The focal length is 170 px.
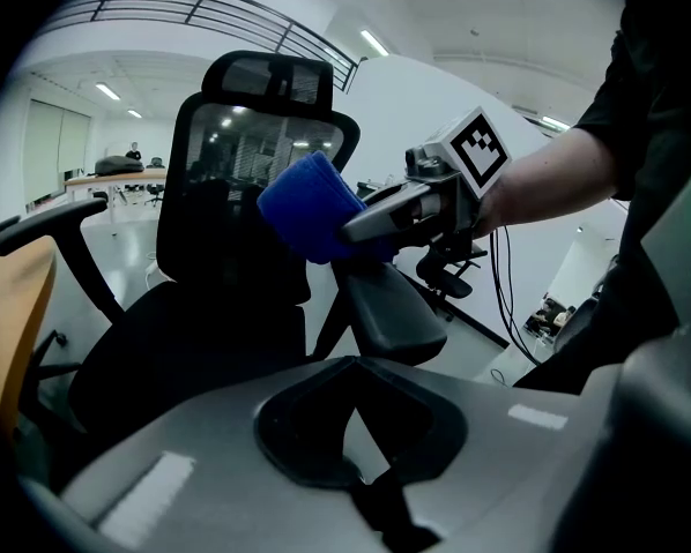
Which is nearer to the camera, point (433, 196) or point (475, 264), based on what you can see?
point (433, 196)

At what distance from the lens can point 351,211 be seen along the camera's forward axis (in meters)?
0.17

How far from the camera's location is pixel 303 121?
359mm

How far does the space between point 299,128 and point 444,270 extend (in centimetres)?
171.6

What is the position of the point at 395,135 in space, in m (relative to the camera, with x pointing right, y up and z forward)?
(0.708, 2.054, 2.056)

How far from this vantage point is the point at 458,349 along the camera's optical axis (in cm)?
138.2

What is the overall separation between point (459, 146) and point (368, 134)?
3132mm

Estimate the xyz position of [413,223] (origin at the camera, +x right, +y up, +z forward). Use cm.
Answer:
(6.7, 5.3, 16.2)

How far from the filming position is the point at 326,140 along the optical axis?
0.39 meters

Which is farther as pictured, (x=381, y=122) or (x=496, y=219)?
(x=381, y=122)

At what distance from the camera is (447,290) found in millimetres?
1494

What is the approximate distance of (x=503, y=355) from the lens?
56.04 inches

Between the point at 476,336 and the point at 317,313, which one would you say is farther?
the point at 476,336

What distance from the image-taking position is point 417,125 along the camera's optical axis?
182.2cm

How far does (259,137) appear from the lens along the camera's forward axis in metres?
0.35

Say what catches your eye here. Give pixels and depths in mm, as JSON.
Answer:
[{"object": "backrest", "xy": [259, 169], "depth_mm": 374}]

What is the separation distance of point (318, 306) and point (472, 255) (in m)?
1.28

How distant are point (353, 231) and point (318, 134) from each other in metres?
0.39
